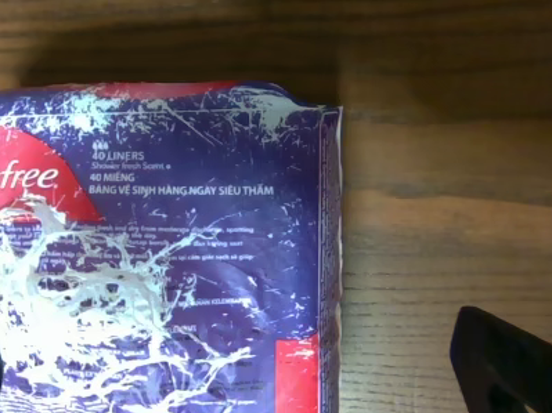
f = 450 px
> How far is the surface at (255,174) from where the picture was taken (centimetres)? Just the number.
11.3
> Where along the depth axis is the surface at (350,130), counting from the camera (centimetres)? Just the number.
16.4
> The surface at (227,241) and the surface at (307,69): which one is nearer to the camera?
surface at (227,241)
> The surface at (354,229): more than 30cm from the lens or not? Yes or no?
no
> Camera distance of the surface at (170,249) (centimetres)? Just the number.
11.6
